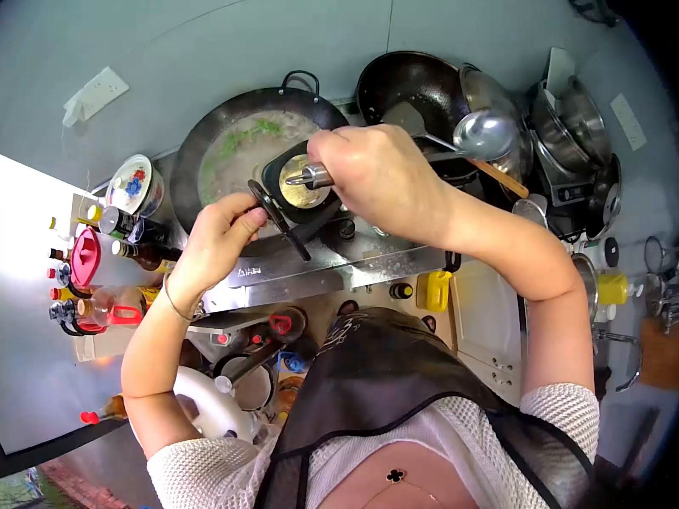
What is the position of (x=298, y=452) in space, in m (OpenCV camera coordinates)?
(-0.031, 0.183, 0.188)

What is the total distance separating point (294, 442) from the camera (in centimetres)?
20.8

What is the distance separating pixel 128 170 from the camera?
521 millimetres

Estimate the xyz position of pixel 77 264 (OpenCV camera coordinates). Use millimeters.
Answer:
(-542, 16, 336)

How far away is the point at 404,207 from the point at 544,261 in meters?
0.150

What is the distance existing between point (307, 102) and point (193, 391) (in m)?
0.771

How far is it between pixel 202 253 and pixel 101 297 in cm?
40.4

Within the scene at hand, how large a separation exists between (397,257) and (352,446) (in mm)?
462

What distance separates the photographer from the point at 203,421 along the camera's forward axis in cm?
50.7

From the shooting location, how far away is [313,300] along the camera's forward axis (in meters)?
1.325

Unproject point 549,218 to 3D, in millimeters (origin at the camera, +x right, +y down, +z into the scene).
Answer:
(653, -114, 603)

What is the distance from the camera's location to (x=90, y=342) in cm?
51.6

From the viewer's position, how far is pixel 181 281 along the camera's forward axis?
0.678 ft

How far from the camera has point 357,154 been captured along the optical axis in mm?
150

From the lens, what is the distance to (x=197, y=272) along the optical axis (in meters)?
0.209

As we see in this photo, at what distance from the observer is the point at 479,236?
18.1 cm
